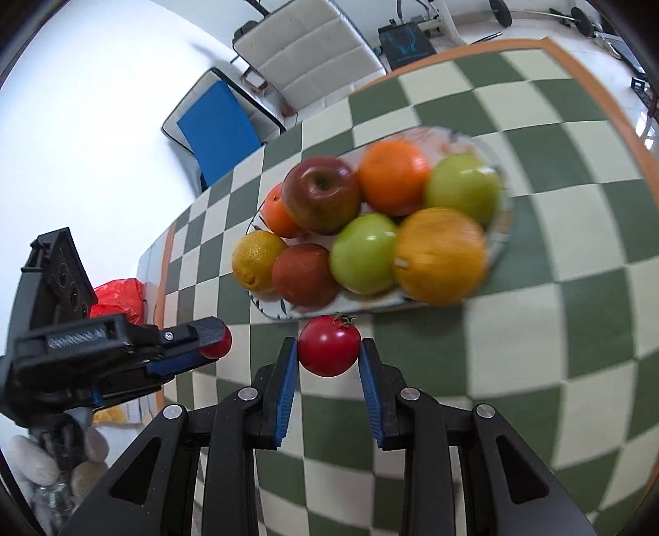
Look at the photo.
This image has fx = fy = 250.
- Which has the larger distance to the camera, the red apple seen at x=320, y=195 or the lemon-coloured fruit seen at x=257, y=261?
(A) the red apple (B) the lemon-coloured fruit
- (B)
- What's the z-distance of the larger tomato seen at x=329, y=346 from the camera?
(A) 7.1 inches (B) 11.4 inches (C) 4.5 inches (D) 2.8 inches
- (C)
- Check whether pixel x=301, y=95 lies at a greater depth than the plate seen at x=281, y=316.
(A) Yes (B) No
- (A)
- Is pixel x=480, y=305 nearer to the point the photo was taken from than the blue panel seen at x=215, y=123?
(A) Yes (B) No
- (A)
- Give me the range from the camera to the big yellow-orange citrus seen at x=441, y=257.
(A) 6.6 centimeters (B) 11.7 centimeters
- (B)
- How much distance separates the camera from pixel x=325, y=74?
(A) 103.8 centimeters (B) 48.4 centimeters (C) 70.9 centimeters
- (C)
